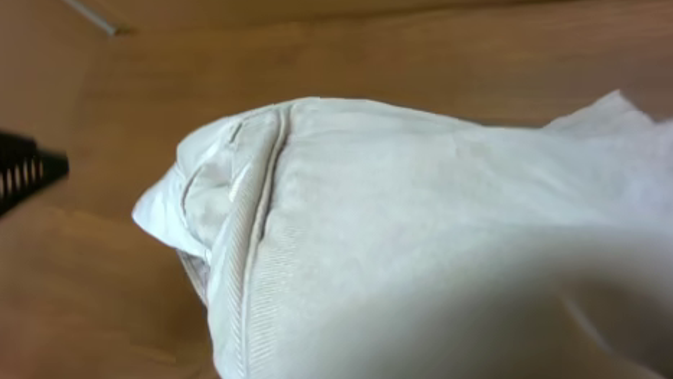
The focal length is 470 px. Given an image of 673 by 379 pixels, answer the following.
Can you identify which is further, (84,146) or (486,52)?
(84,146)

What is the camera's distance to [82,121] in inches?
35.29

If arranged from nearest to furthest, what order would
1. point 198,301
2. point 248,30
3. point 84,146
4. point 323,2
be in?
point 198,301 → point 323,2 → point 248,30 → point 84,146

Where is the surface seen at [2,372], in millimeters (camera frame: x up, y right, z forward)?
(-308, -562, 757)

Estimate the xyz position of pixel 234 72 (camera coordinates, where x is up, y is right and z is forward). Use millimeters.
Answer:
(195, -171, 770)

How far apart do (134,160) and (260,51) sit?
28.9 centimetres

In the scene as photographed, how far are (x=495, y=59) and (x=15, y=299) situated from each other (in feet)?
2.875

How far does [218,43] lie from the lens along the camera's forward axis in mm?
810

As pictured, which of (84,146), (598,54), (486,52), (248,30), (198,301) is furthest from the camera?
(84,146)

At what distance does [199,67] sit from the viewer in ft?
2.656

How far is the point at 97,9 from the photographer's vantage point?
86.0cm

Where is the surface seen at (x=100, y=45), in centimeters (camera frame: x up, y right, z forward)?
(30.4, -49.9, 95.6)

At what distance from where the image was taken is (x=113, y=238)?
75.5 centimetres

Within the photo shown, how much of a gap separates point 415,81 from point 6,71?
0.724 m

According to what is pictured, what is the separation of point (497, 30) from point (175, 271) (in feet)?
1.825

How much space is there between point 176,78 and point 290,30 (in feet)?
0.764

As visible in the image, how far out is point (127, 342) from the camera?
67.2 centimetres

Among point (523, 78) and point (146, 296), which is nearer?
point (523, 78)

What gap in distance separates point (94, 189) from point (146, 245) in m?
0.185

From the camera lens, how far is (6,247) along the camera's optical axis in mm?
847

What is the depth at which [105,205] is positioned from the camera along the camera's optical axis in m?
0.789

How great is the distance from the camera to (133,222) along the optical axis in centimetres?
74.9

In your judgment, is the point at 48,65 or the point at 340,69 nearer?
the point at 340,69
